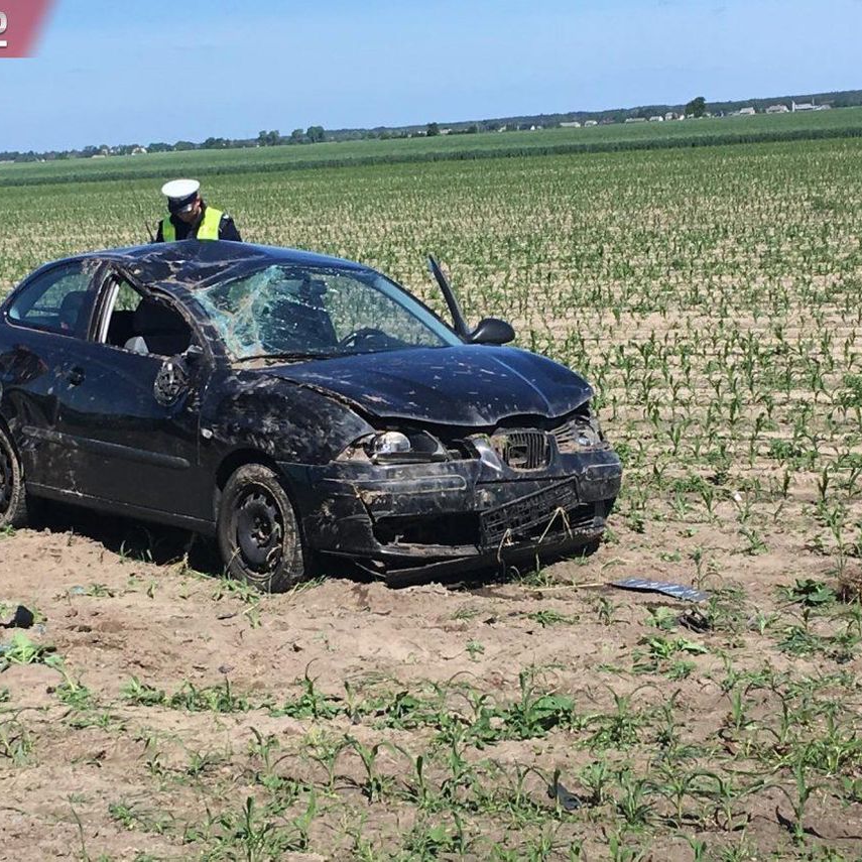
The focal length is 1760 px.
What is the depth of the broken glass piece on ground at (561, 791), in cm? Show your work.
Endpoints: (554, 772), (581, 807)
Real size: about 13.0 cm
Size in pixels = sqrt((581 - 554)^2 + (807 - 772)^2) = 44 px
Distance from the camera = focal length * real size / size in pixels = 1760 * 13.0 / 44 = 520.0 cm
